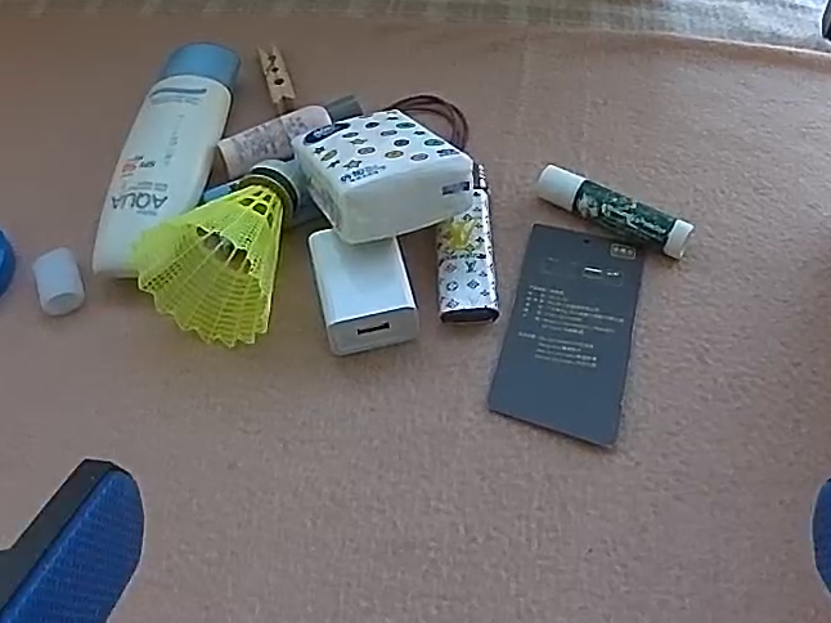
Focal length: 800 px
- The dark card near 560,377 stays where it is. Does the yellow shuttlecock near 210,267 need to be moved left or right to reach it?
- right
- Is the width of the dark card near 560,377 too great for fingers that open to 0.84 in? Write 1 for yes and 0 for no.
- 1
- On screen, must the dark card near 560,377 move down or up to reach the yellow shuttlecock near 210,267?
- up
